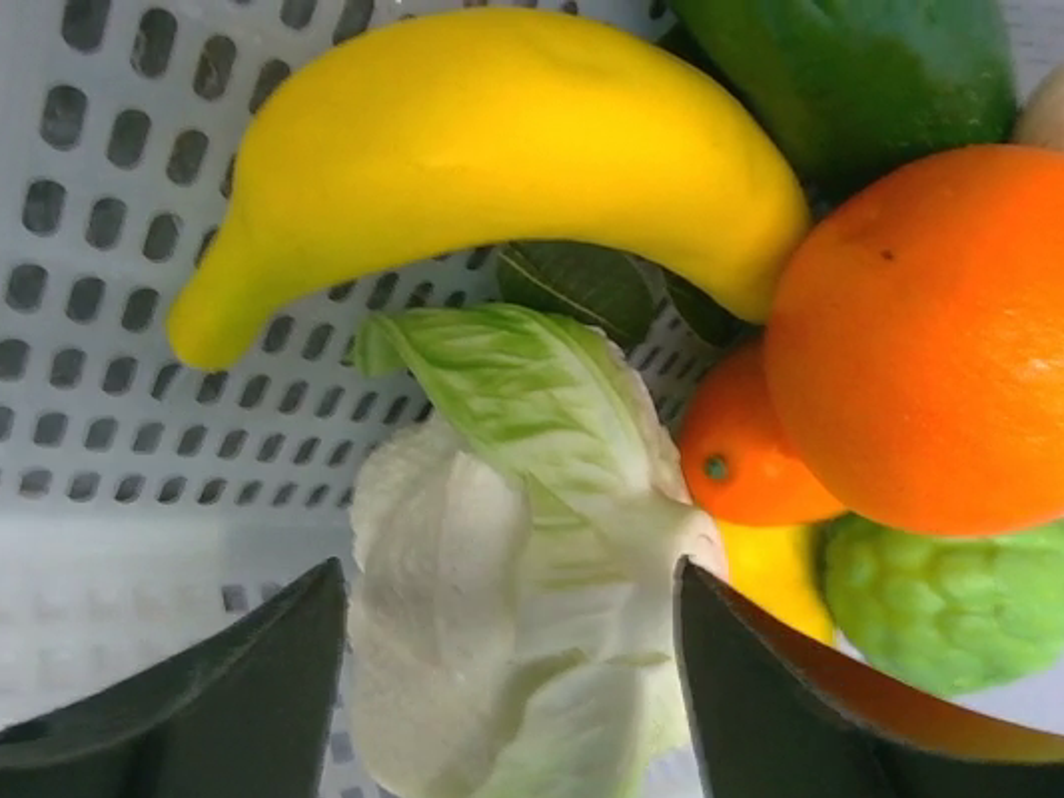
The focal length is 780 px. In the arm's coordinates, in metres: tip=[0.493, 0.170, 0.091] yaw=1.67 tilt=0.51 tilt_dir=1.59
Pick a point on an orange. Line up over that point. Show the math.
Orange: at (963, 340)
Going straight down, the gripper lands at: (507, 589)
Offset right in the image ≈ 0.078 m
Offset up in the image ≈ 0.043 m
Image right, in the arm's axes = (cos(yaw), sin(yaw)) = (cos(1.67), sin(1.67)) = (-0.099, 0.995)
Image up, in the arm's axes = (-sin(yaw), cos(yaw)) = (-0.995, -0.099)
Move = offset right * image right + offset up * image up = 0.078 * (-0.099, 0.995) + 0.043 * (-0.995, -0.099) = (-0.051, 0.073) m
Goal = tip + move = (0.493, 0.170) + (-0.051, 0.073) = (0.442, 0.243) m
Length of the move = sqrt((-0.051)^2 + 0.073^2) = 0.089 m
Already lined up (within 0.02 m)? 0.089 >= 0.02, so no
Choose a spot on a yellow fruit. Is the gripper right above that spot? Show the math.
Yellow fruit: at (771, 559)
Going straight down, the gripper lands at: (507, 589)
Offset right in the image ≈ 0.101 m
Offset up in the image ≈ -0.082 m, after correcting for the viewing angle (in raw pixels, the point is above the landing spot)
Image right, in the arm's axes = (cos(yaw), sin(yaw)) = (cos(1.67), sin(1.67)) = (-0.099, 0.995)
Image up, in the arm's axes = (-sin(yaw), cos(yaw)) = (-0.995, -0.099)
Move = offset right * image right + offset up * image up = 0.101 * (-0.099, 0.995) + (-0.082) * (-0.995, -0.099) = (0.072, 0.109) m
Goal = tip + move = (0.493, 0.170) + (0.072, 0.109) = (0.565, 0.279) m
Length of the move = sqrt(0.072^2 + 0.109^2) = 0.131 m
Lined up (within 0.02 m)? 0.131 >= 0.02, so no
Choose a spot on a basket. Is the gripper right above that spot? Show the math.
Basket: at (96, 499)
Going straight down, the gripper lands at: (507, 589)
Offset right in the image ≈ -0.067 m
Offset up in the image ≈ -0.011 m, after correcting for the viewing angle (in raw pixels, the point is above the landing spot)
Image right, in the arm's axes = (cos(yaw), sin(yaw)) = (cos(1.67), sin(1.67)) = (-0.099, 0.995)
Image up, in the arm's axes = (-sin(yaw), cos(yaw)) = (-0.995, -0.099)
Move = offset right * image right + offset up * image up = -0.067 * (-0.099, 0.995) + (-0.011) * (-0.995, -0.099) = (0.018, -0.066) m
Goal = tip + move = (0.493, 0.170) + (0.018, -0.066) = (0.511, 0.104) m
Length of the move = sqrt(0.018^2 + (-0.066)^2) = 0.068 m
Lined up (within 0.02 m)? 0.068 >= 0.02, so no
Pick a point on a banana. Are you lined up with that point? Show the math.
Banana: at (484, 124)
Going straight down, the gripper lands at: (507, 589)
Offset right in the image ≈ 0.017 m, after correcting for the viewing angle (in raw pixels, the point is left of the landing spot)
Offset up in the image ≈ 0.070 m
Image right, in the arm's axes = (cos(yaw), sin(yaw)) = (cos(1.67), sin(1.67)) = (-0.099, 0.995)
Image up, in the arm's axes = (-sin(yaw), cos(yaw)) = (-0.995, -0.099)
Move = offset right * image right + offset up * image up = 0.017 * (-0.099, 0.995) + 0.070 * (-0.995, -0.099) = (-0.071, 0.010) m
Goal = tip + move = (0.493, 0.170) + (-0.071, 0.010) = (0.422, 0.180) m
Length of the move = sqrt((-0.071)^2 + 0.010^2) = 0.072 m
Lined up (within 0.02 m)? 0.072 >= 0.02, so no
